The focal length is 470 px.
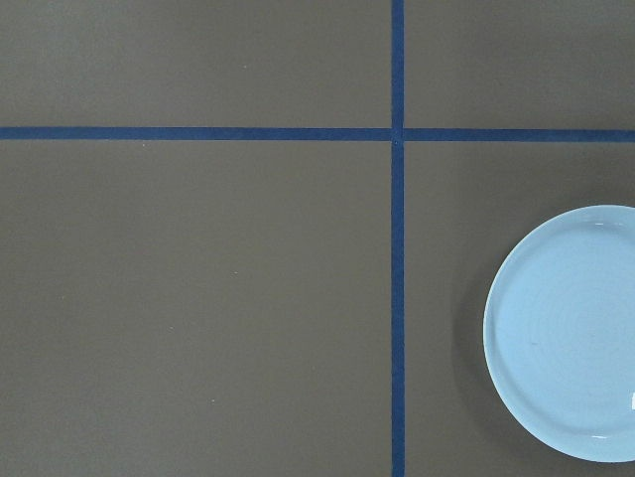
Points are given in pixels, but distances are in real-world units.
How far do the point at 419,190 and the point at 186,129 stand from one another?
0.634ft

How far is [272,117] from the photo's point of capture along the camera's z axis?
37.6cm

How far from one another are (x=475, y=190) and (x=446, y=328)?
0.112 meters

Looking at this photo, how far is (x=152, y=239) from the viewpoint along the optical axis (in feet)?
1.223

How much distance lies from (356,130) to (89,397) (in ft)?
0.981

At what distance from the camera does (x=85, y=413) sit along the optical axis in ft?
1.205

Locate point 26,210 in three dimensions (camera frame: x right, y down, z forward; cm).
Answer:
(-23.3, -3.0, 37.4)

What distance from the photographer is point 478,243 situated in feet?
1.214

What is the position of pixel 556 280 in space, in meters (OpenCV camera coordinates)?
(0.185, 0.026, 0.362)

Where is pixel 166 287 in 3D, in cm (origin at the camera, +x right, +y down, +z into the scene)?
(-12.0, 3.2, 37.1)

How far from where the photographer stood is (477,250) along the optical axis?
0.370 metres

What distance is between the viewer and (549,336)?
0.361 metres

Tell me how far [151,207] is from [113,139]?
0.063 m

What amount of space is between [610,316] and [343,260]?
21.1 cm

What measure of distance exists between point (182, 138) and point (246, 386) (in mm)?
203

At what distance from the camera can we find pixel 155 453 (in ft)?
1.199

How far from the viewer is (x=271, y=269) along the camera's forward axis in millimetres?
371

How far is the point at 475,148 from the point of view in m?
0.373
